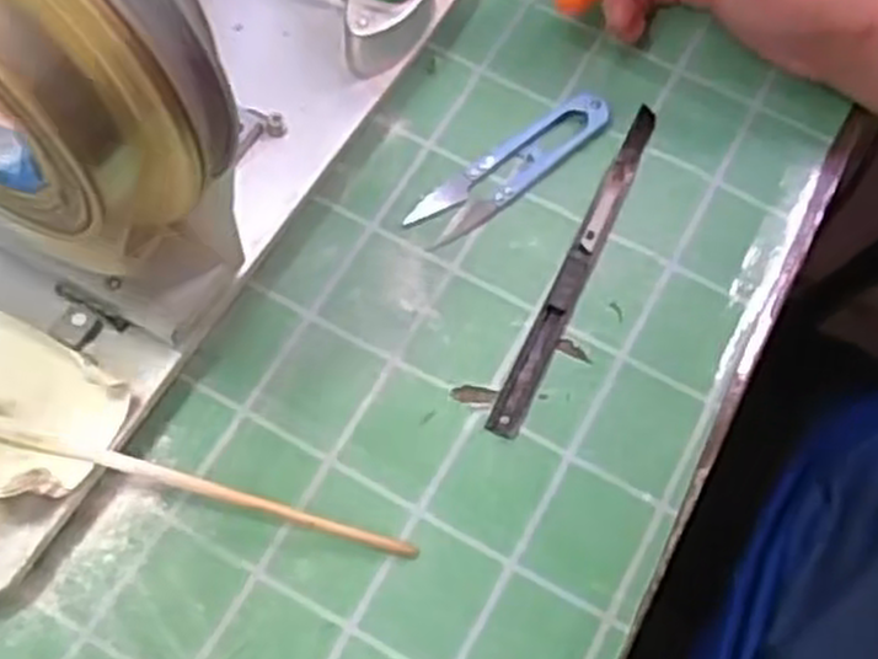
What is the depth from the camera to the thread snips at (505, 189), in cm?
41.2
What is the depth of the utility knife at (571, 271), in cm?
39.6
